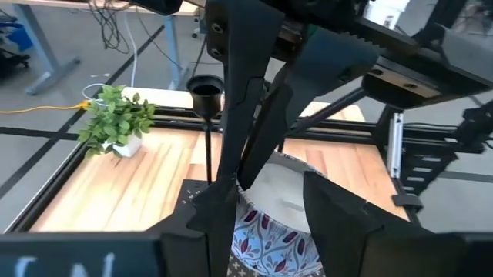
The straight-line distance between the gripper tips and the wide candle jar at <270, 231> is 2.0 centimeters.
